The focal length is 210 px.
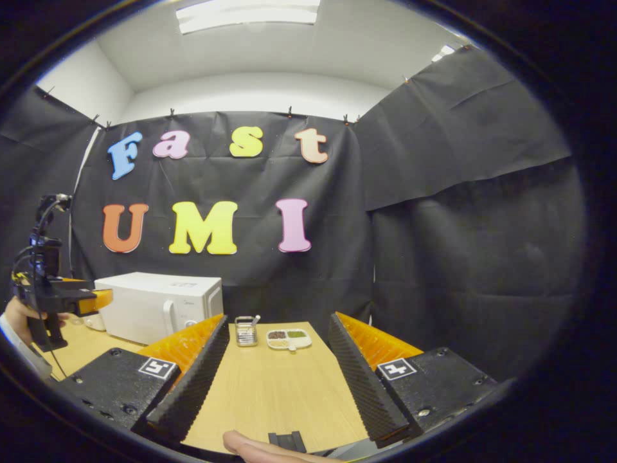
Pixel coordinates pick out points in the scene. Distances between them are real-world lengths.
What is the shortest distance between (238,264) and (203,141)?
861 mm

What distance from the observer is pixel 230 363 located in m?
0.451

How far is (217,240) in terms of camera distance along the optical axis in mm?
959

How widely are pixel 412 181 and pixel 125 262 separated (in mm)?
1497

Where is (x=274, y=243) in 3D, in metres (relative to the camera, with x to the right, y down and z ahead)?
(-0.172, 0.068, 1.015)

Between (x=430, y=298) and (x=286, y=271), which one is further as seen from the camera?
(x=286, y=271)

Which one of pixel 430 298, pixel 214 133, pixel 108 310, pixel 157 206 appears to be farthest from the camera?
pixel 214 133

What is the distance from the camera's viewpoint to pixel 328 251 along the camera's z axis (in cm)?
107.4

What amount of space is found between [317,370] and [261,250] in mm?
694

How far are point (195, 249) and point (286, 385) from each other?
2.750ft

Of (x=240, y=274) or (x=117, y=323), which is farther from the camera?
(x=240, y=274)

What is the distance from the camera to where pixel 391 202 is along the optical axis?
93.6 centimetres

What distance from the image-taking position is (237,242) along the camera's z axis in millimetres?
982

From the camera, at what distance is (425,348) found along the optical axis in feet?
2.092

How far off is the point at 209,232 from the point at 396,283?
974 mm

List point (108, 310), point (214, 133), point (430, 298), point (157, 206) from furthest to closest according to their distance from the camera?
1. point (214, 133)
2. point (157, 206)
3. point (430, 298)
4. point (108, 310)

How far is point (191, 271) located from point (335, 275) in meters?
0.750

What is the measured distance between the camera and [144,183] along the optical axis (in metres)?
0.850

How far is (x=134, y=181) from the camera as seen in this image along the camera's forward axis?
0.812 metres

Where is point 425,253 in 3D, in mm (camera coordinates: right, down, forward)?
(501, 100, 760)

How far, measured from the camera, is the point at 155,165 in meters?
0.888

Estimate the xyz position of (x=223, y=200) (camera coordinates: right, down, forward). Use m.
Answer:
(-0.443, -0.192, 1.009)

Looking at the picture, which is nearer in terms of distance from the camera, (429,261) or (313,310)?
(429,261)
